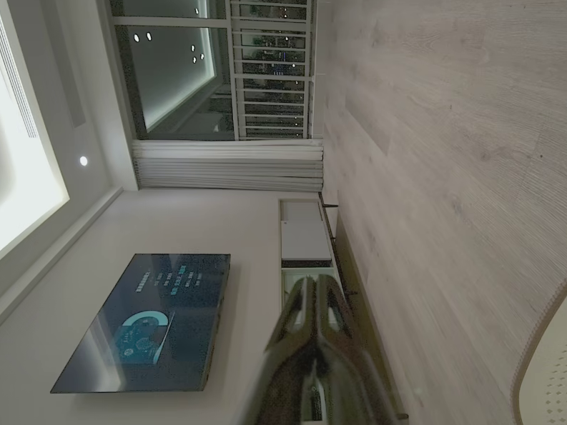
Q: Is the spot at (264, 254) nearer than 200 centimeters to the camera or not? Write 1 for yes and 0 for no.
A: 0
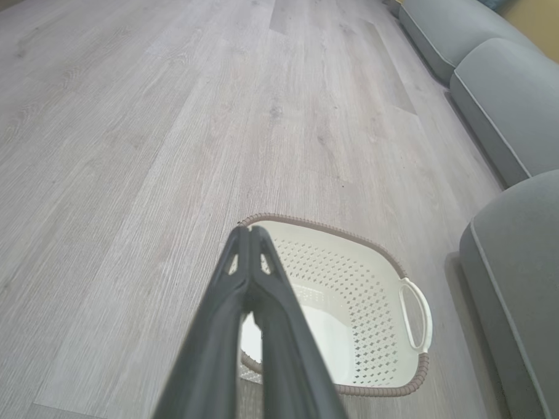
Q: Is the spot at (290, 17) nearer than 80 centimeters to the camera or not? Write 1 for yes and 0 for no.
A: 0
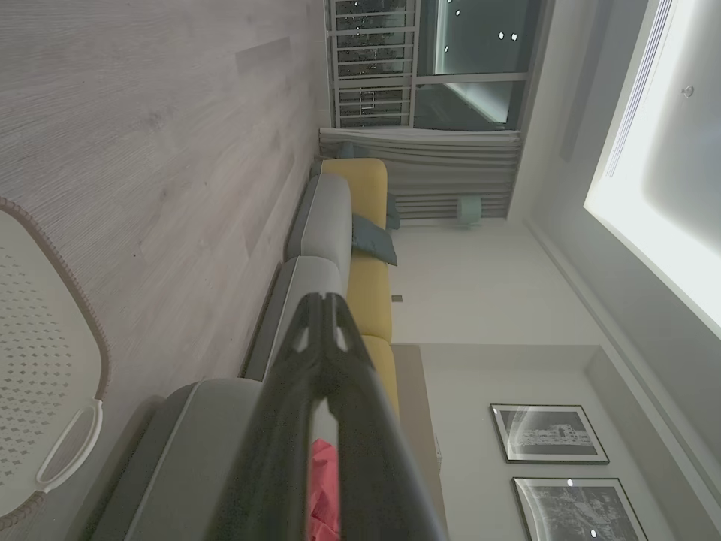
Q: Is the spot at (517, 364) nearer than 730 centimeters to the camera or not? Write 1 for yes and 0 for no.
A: 1
